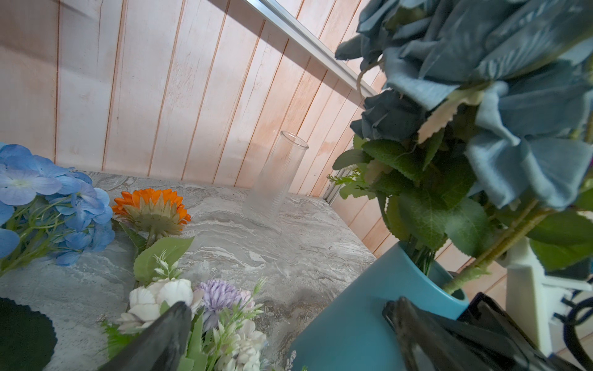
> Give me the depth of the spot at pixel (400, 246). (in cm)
From the lens, the spot at pixel (400, 246) is about 20.3 cm away.
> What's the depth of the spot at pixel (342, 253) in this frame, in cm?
The spot at pixel (342, 253) sits 57.0 cm from the camera.
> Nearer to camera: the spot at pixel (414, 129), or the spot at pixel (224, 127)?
Between the spot at pixel (414, 129) and the spot at pixel (224, 127), the one closer to the camera is the spot at pixel (414, 129).
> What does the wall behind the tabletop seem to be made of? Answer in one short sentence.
It seems to be made of wooden planks.
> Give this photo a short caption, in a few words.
Flowers on a marbled surface
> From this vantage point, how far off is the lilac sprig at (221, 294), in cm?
The image puts the lilac sprig at (221, 294) at a depth of 21.9 cm.
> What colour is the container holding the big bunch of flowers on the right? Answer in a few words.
Teal blue
